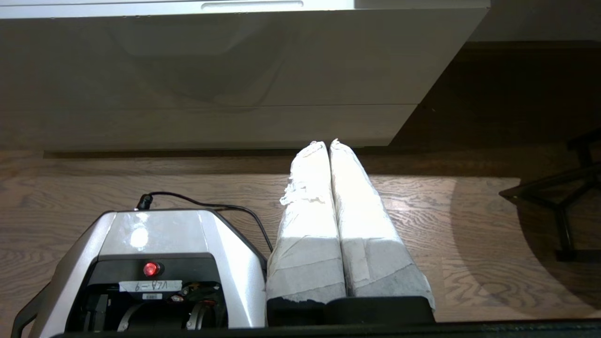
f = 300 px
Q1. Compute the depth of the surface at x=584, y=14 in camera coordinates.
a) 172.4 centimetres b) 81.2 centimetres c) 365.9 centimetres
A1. b

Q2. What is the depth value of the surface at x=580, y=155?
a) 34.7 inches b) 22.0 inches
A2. a

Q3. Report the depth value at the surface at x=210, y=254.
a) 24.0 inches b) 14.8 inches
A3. a

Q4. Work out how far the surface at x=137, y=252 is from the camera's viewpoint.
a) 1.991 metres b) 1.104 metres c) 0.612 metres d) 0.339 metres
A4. c

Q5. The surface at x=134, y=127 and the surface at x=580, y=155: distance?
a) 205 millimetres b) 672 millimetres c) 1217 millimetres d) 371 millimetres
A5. c

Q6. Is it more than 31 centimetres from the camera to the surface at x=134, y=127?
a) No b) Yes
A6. b

